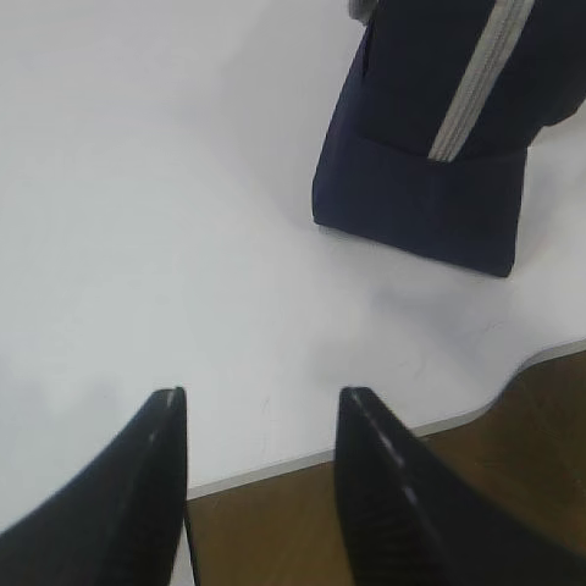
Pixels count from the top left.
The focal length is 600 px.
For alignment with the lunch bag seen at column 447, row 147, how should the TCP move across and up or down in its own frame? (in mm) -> It's 101 millimetres right and 23 millimetres up.
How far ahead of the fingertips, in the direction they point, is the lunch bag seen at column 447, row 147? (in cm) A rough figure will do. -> Around 23 centimetres forward.
